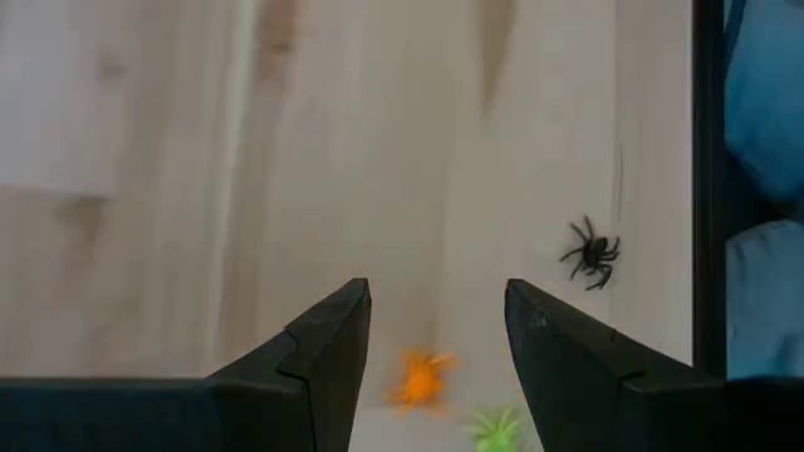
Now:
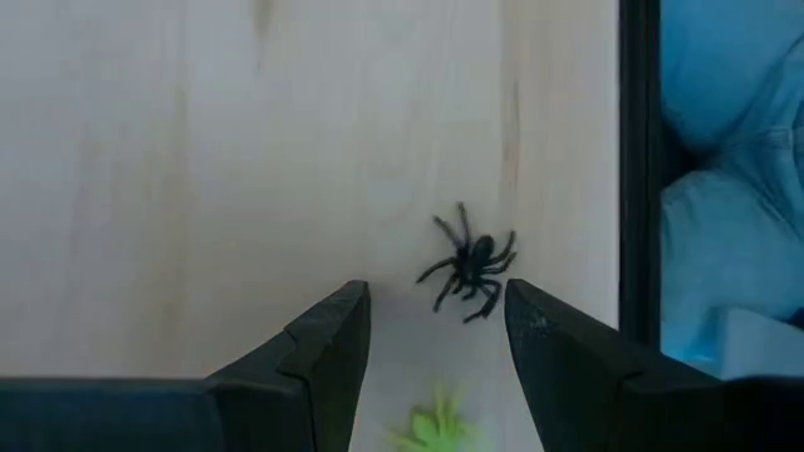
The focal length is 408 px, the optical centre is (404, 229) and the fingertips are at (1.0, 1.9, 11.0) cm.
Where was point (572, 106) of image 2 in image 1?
[659, 159]
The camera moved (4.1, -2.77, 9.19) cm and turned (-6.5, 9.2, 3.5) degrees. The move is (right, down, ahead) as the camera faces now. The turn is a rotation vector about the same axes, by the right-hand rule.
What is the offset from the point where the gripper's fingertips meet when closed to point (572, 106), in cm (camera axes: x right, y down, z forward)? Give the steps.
In image 1: (659, 159)
Lens distortion: small
Corrected for the turn = (659, 159) rotated by (6.5, -9.2, -3.5) degrees = (575, 105)
Parallax in x = 575 − 572 = 3 px, too small to triangulate
Depth ≈ 14.8 cm
Right of the camera = (x − centre x) × depth / focal length = (572 − 404) × 14.8 / 408 = 6.1 cm
Down from the camera = (y − centre y) × depth / focal length = (106 − 229) × 14.8 / 408 = -4.5 cm
From the fingertips = (right, down, depth) − fingertips = (6.1, -4.5, 14.8) − (1.0, 1.9, 11.0) = (5.1, -6.4, 3.8) cm
Would closing now pinch that exact spot? no
